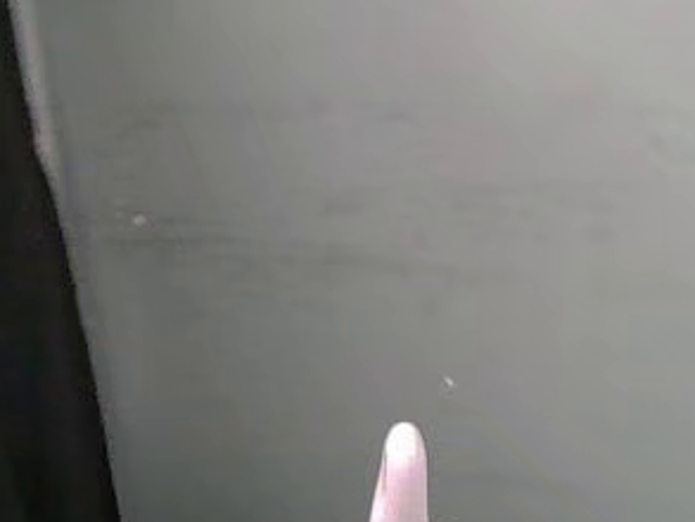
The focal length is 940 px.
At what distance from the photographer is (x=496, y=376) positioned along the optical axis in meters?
0.820

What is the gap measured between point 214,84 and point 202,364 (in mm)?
292

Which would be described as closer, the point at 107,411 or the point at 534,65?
the point at 534,65

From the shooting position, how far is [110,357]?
102.5 centimetres

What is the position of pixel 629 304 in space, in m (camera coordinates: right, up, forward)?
(0.224, -0.034, 0.750)

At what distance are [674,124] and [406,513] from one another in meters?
0.613

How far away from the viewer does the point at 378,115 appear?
2.619ft

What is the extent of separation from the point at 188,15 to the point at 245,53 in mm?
69

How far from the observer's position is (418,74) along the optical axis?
2.529 ft

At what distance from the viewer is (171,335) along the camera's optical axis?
0.975m

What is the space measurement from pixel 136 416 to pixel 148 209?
0.242 meters

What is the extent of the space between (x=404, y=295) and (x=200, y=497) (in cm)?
35.9

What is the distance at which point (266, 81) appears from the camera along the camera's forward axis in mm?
837

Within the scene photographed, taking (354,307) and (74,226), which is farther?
(74,226)

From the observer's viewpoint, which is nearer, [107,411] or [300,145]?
[300,145]

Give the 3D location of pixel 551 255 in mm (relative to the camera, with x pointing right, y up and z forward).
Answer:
(166, 6, 767)

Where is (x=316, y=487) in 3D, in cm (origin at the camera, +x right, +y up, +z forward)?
(-3.1, -22.6, 94.7)

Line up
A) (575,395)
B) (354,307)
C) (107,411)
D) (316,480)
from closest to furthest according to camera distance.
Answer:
1. (575,395)
2. (354,307)
3. (316,480)
4. (107,411)

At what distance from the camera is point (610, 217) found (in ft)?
2.415

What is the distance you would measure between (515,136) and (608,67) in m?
0.090

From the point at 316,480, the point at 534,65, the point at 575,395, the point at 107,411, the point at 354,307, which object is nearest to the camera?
the point at 534,65

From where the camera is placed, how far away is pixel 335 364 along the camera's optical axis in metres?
0.893

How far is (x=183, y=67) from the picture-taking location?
34.34 inches
